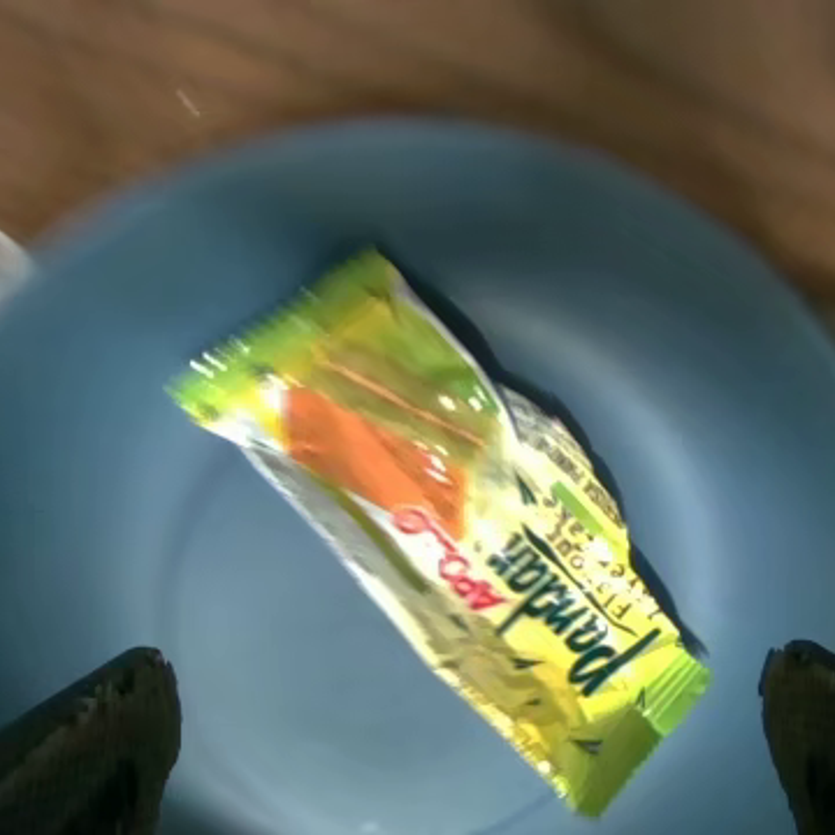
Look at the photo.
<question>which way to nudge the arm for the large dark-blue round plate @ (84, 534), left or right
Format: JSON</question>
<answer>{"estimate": "left"}</answer>
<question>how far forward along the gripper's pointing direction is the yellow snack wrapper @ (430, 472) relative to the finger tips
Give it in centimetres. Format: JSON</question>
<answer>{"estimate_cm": 7.6}</answer>
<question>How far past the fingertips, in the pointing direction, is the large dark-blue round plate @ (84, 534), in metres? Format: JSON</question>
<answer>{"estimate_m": 0.070}</answer>
